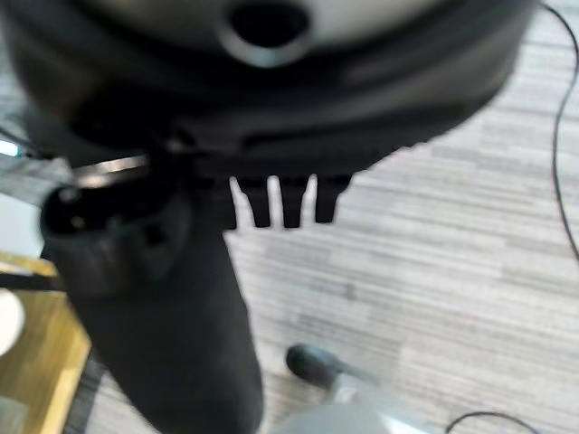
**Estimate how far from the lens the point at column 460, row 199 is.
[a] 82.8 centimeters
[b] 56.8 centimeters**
b

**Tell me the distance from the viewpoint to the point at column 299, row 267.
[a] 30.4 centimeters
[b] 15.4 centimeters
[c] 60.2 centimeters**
c

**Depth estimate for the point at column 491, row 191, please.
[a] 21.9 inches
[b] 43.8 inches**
a

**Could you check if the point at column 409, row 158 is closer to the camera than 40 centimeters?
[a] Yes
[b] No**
b

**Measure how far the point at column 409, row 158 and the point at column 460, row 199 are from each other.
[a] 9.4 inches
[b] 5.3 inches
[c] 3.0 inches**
b

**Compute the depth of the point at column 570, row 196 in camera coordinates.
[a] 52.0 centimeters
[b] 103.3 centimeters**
a

